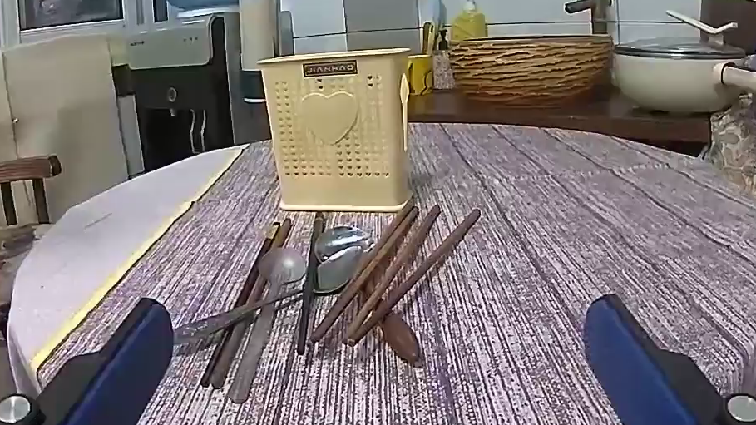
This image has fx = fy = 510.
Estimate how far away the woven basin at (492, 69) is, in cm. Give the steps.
Actual size ≈ 13.3 cm
Edge pixels: (530, 37), (532, 103)
Size in the image = √((532 - 530)² + (103 - 37)²) = 66 px
Distance = focal length × actual size / size in the image = 510 × 13.3 / 66 = 102.8 cm
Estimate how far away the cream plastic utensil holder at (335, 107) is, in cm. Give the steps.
Actual size ≈ 13.3 cm
Edge pixels: (271, 131), (405, 130)
Size in the image = √((405 - 271)² + (131 - 130)²) = 134 px
Distance = focal length × actual size / size in the image = 510 × 13.3 / 134 = 50.6 cm
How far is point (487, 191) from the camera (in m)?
0.529
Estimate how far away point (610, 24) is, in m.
1.242
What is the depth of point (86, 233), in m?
0.475
